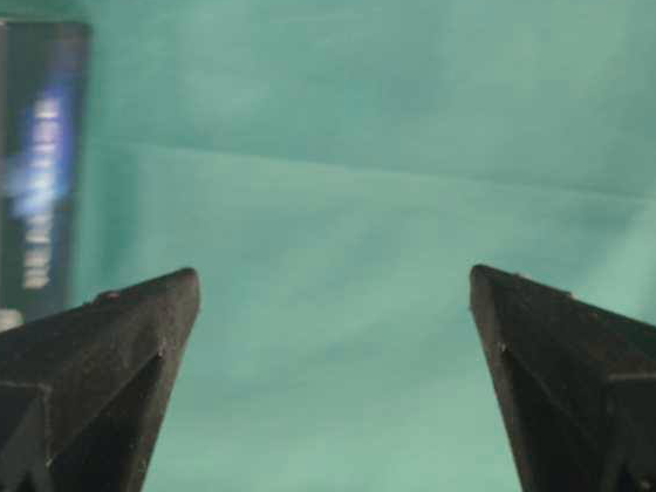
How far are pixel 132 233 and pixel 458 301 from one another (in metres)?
0.163

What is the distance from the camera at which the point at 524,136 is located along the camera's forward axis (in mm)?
352

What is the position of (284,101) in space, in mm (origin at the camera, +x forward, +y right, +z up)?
(354, -20, 67)

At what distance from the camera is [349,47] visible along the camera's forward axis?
0.346 m

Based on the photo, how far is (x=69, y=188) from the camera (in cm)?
35.6

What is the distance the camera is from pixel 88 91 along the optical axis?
1.174ft

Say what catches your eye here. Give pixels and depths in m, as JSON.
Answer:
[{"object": "box", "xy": [28, 165], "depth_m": 0.307}]

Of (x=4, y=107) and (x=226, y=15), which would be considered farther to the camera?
(x=226, y=15)

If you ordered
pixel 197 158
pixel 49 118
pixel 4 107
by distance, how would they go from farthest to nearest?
1. pixel 197 158
2. pixel 49 118
3. pixel 4 107

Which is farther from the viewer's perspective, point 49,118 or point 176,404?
point 176,404

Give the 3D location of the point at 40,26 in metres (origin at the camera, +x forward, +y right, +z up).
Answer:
(0.295, -0.110, 0.084)

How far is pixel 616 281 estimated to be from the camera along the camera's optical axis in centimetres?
36.6

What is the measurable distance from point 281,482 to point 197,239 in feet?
0.459

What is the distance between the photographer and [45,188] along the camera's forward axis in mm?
327

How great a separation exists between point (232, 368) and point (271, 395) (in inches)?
0.97

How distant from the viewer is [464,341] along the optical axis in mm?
380

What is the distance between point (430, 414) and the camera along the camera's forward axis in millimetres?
391

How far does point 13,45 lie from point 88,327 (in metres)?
0.200
